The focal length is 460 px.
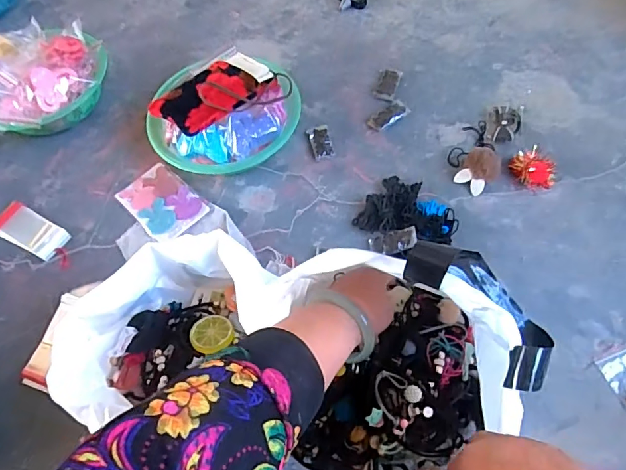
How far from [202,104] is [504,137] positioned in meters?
0.47

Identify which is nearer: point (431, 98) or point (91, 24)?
point (431, 98)

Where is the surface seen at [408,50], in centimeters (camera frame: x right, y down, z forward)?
(18.0, -34.8, 86.6)

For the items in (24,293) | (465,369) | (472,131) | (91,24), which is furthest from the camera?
(91,24)

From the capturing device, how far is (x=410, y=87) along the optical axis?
81.9 cm

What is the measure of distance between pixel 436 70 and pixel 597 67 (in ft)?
0.92

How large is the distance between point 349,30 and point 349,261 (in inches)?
26.66

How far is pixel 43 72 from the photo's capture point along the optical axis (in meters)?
0.73

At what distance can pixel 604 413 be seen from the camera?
545 mm

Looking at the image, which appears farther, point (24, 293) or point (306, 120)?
point (306, 120)

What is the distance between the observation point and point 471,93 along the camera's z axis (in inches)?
31.87

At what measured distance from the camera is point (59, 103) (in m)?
0.75

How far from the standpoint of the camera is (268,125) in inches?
26.74

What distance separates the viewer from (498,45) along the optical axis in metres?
0.86

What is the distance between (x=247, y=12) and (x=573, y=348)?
85.4 cm

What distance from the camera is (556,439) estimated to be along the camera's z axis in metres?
0.52

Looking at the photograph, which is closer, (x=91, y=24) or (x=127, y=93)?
(x=127, y=93)

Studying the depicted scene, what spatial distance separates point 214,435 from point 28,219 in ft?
2.04

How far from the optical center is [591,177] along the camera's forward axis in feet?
2.32

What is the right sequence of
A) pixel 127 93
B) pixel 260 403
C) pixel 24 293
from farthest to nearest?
pixel 127 93 > pixel 24 293 > pixel 260 403

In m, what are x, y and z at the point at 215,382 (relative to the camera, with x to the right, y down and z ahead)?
(-0.060, 0.091, 0.285)

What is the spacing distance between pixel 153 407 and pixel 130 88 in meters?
0.78

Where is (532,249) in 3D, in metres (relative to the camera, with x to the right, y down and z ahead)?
(0.315, 0.021, 0.657)
